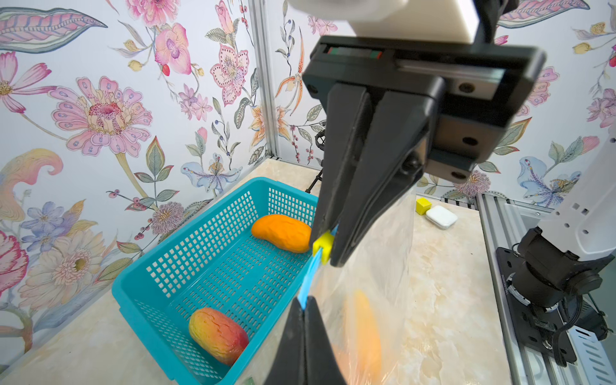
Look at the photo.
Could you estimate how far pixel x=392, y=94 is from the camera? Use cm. About 8.9 centimeters
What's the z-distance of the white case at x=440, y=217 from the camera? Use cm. About 55.5 centimeters
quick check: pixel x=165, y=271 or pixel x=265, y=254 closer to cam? Pixel x=165, y=271
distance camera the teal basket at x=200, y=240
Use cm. About 44.8 centimeters
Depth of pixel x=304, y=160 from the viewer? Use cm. About 89.1 centimeters
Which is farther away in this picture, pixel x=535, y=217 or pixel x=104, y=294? Pixel x=535, y=217
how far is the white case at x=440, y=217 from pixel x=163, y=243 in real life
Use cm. About 63.1 centimeters
